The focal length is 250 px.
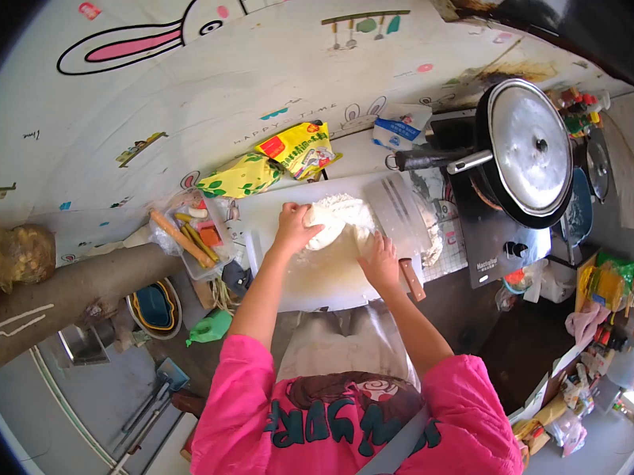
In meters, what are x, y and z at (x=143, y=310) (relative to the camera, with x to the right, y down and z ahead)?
(-0.833, 0.329, 0.908)

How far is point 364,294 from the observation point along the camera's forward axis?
604 millimetres

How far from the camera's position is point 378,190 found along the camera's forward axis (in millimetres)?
574

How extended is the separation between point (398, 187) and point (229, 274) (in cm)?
48.9

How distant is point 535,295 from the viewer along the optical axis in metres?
0.839

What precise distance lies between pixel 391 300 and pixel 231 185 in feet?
1.296

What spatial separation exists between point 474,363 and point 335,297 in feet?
1.276

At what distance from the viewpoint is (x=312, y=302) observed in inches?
24.85

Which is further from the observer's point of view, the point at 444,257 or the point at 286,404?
the point at 444,257

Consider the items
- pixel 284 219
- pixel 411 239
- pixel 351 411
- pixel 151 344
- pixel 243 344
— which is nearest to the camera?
pixel 351 411

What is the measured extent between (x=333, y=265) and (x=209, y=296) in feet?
2.797

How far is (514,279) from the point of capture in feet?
2.556

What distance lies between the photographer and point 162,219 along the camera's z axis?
1.747 feet

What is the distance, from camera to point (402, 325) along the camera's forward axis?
419 millimetres

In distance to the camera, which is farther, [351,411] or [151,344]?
[151,344]

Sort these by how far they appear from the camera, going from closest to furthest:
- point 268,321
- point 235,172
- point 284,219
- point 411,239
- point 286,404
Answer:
point 286,404
point 268,321
point 235,172
point 284,219
point 411,239

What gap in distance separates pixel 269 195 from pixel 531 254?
740mm

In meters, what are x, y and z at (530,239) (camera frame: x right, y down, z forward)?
(0.590, -0.006, 0.487)

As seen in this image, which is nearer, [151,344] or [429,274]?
[429,274]

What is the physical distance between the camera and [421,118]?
1.535 ft

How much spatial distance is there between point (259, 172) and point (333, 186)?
0.644 feet

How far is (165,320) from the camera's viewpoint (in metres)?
0.904

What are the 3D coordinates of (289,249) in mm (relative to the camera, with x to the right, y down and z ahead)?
(-51, 22, 457)
